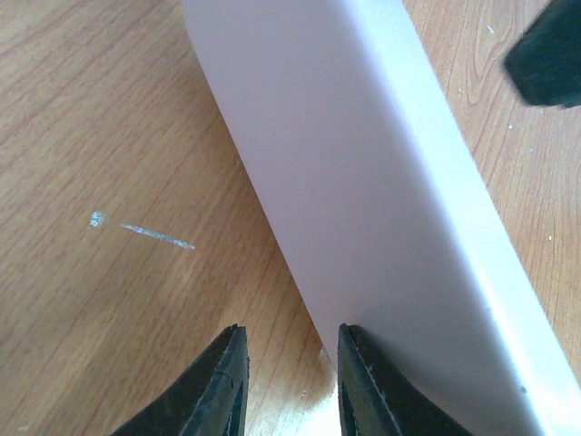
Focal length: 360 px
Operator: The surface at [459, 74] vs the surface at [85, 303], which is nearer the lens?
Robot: surface at [85, 303]
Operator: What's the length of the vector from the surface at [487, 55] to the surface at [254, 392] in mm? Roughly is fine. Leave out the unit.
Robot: 254
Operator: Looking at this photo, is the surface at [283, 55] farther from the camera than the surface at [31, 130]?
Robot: No.
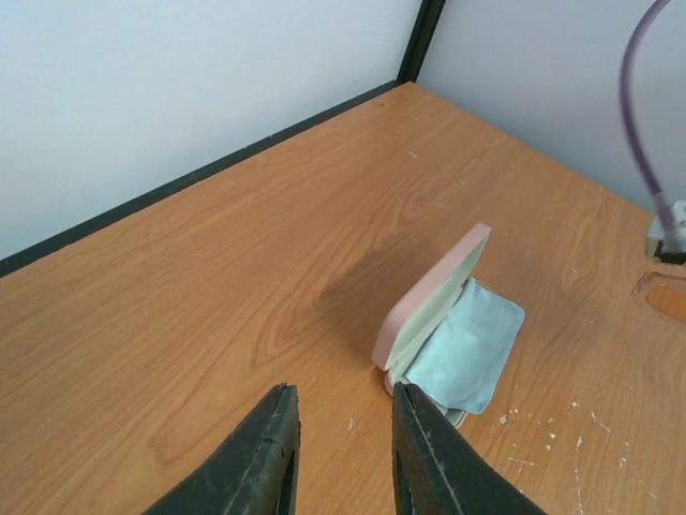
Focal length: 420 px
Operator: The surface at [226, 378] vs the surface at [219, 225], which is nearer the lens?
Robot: surface at [226, 378]
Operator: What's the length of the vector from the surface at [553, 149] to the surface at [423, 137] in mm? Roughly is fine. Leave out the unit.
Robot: 257
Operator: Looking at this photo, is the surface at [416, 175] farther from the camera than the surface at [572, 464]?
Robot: Yes.
